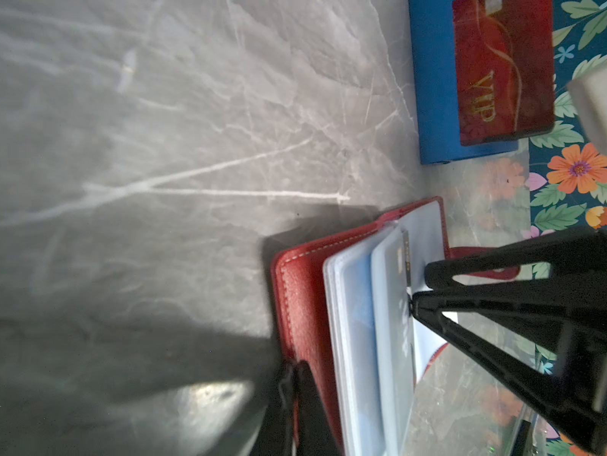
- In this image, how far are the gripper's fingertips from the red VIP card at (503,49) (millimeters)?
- approx 206 millimeters
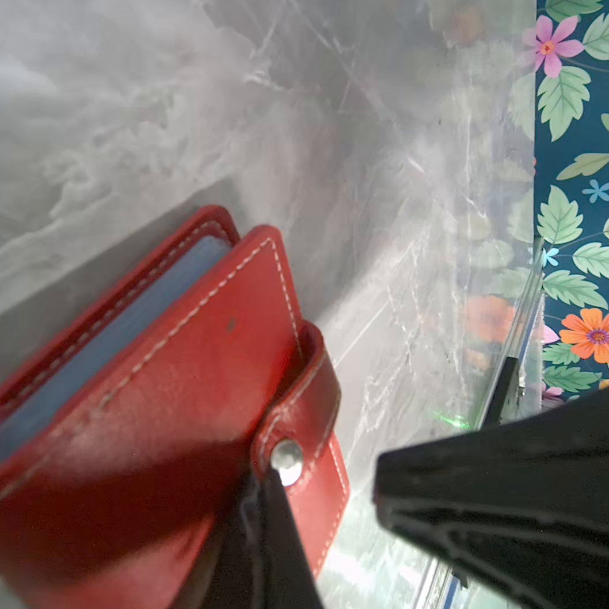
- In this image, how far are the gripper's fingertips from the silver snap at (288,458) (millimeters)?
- approx 11 millimeters
